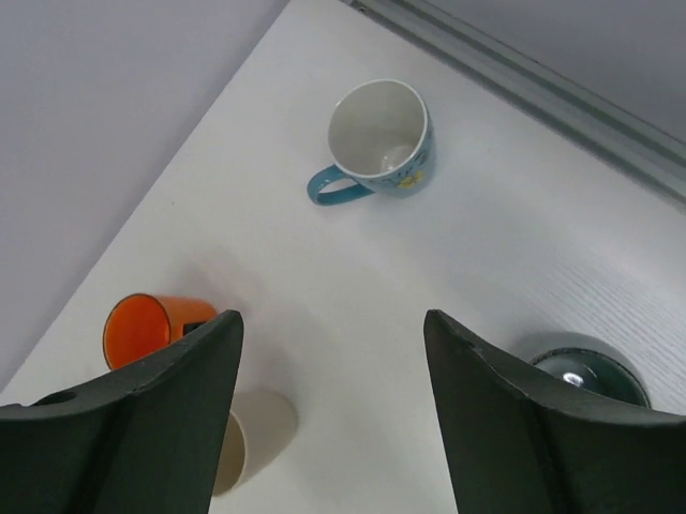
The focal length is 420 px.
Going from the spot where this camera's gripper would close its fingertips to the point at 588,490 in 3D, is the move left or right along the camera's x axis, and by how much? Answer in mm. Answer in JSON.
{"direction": "right", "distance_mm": 37}

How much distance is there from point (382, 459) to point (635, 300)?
254 millimetres

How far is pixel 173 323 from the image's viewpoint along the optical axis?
0.388 metres

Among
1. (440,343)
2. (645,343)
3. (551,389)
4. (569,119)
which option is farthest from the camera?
(569,119)

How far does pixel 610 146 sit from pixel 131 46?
1.507 feet

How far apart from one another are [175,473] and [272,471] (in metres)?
0.376

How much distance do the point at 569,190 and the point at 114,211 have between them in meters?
0.519

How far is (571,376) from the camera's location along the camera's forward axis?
0.873ft

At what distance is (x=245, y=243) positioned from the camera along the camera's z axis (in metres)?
0.473

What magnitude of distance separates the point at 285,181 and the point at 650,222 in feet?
1.122

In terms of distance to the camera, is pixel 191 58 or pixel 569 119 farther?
pixel 191 58

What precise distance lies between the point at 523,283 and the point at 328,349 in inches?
7.58

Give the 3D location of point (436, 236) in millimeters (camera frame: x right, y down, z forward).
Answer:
(88, -23, 395)

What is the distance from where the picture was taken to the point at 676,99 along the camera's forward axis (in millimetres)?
315

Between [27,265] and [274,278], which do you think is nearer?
[274,278]

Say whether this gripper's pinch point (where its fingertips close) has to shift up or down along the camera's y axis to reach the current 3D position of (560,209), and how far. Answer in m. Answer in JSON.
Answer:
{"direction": "up", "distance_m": 0.064}

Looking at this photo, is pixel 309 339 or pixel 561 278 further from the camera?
pixel 309 339

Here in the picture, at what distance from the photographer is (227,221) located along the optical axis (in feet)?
1.597

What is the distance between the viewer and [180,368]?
0.091m

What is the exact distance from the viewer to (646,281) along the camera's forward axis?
32.8cm

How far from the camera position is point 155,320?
0.452 meters

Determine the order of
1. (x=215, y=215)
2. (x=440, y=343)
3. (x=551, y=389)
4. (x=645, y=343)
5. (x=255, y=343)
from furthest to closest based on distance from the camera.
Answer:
(x=215, y=215)
(x=255, y=343)
(x=645, y=343)
(x=440, y=343)
(x=551, y=389)

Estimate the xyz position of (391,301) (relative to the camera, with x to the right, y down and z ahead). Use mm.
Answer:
(47, 39, 402)

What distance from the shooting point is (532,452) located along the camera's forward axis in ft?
0.220

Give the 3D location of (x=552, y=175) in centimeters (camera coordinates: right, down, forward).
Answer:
(18.4, -7.5, 36.5)

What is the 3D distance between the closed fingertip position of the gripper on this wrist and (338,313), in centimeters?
27.3

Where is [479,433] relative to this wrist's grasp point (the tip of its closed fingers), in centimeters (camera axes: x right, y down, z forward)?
(3.4, 1.8, -5.8)
